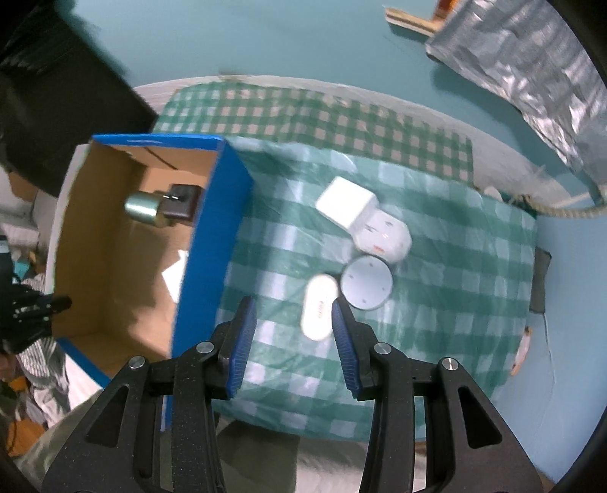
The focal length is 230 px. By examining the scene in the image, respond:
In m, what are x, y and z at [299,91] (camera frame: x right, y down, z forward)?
(0.020, -0.500, 0.646)

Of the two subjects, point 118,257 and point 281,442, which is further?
point 118,257

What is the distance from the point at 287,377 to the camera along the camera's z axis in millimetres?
263

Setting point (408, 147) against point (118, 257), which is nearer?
point (118, 257)

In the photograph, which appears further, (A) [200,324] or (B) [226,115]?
(B) [226,115]

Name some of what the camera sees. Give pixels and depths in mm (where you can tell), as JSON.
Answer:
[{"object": "white plug adapter", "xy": [387, 237], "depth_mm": 251}, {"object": "box", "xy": [211, 243], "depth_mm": 218}, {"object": "white cube charger", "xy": [345, 203], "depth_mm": 242}, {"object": "white oblong case", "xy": [319, 307], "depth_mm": 245}, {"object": "silver foil sheet", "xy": [531, 72]}, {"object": "round white disc", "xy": [366, 283], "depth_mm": 241}]

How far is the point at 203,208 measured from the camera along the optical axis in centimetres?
18.4

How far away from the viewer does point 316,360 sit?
0.862 ft

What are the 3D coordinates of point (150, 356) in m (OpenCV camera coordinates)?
(-0.218, 0.170, 0.279)

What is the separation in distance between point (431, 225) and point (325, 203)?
0.478ft

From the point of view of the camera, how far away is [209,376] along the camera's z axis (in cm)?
6.8

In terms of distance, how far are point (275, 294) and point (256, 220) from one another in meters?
0.10

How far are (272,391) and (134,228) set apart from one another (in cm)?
31.2

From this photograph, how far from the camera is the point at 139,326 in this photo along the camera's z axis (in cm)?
28.5

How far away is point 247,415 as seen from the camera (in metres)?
0.26

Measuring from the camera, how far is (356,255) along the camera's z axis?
0.896ft

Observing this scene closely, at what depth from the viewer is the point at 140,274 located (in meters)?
0.29

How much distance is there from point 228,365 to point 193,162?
25.3 cm
